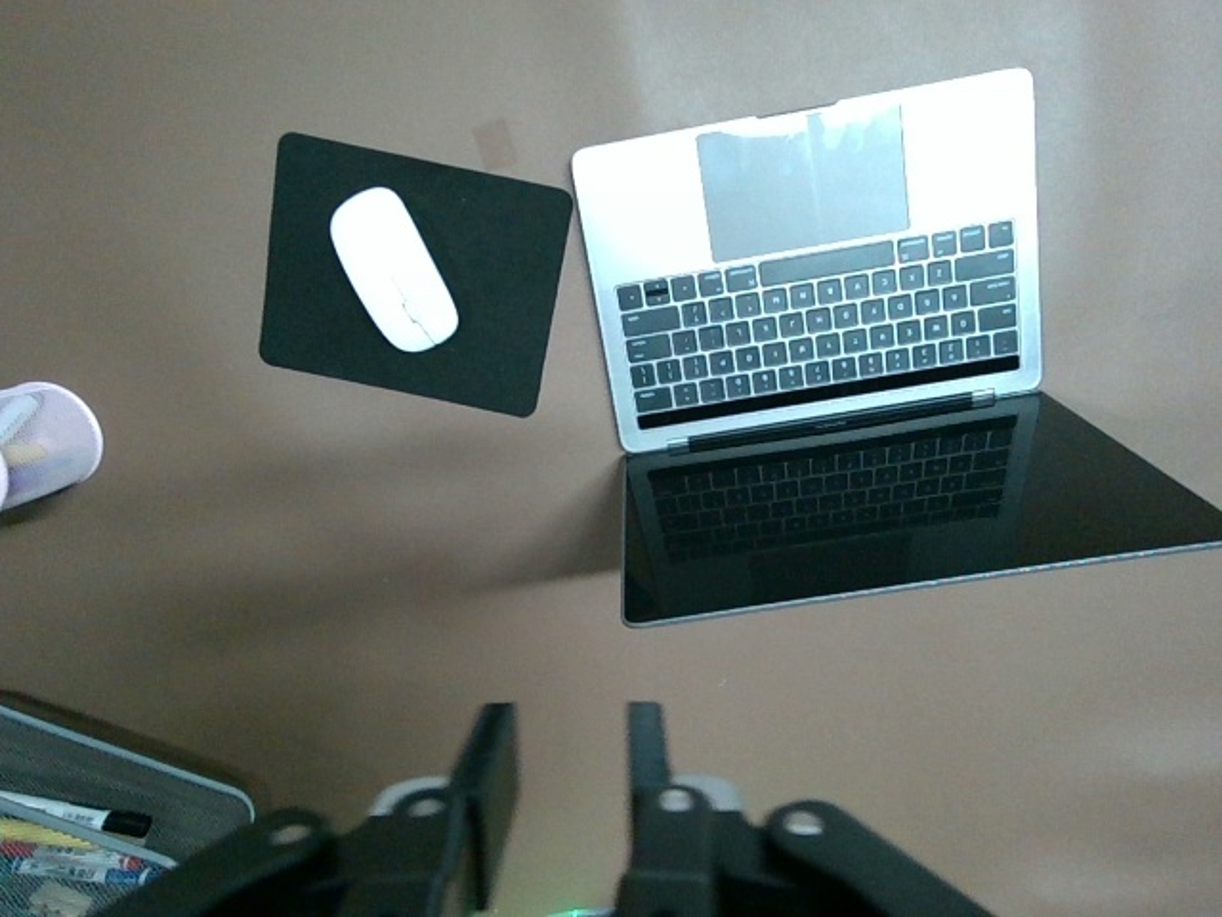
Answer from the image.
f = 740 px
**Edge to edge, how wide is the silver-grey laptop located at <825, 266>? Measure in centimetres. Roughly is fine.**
It's about 21 centimeters across.

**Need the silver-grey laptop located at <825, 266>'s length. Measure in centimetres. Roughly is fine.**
I'd guess 30 centimeters.

